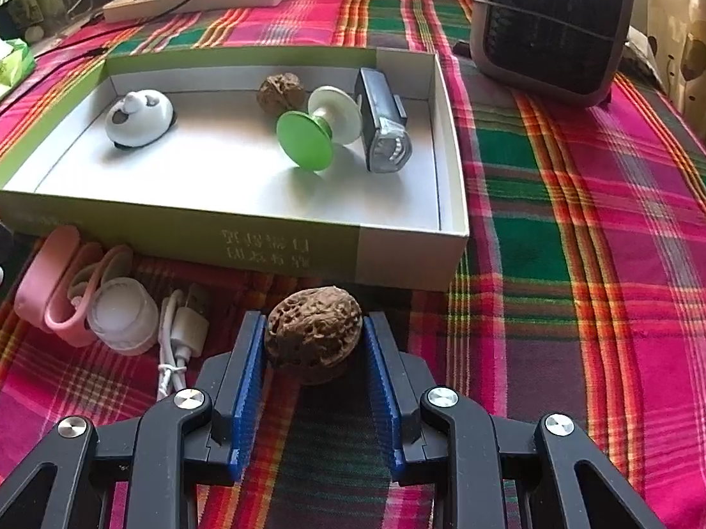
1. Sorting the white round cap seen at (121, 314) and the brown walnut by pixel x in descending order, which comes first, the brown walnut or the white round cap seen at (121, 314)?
the brown walnut
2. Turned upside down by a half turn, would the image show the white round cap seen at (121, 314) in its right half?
yes
